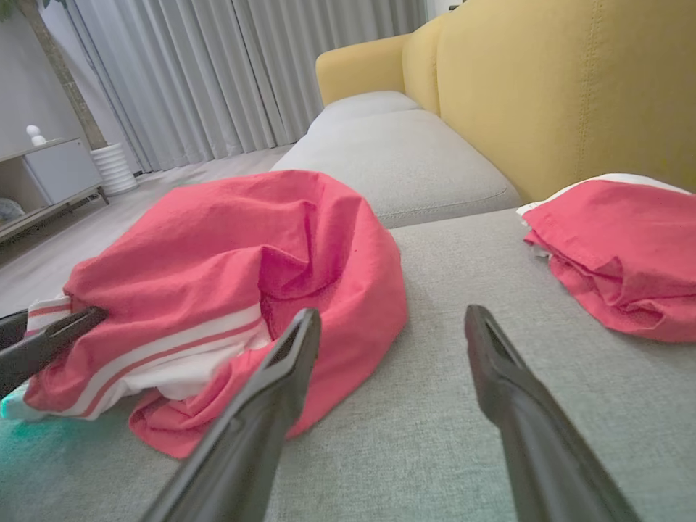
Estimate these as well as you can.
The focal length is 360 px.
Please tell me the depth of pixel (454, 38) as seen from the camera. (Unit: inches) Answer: 43.2
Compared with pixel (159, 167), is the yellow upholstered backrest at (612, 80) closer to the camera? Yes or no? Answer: Yes.
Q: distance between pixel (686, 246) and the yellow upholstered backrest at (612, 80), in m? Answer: 0.348
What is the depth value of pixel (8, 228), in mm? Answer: 2109
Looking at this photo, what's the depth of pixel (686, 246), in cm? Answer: 20.8
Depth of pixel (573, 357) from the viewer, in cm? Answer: 18.8
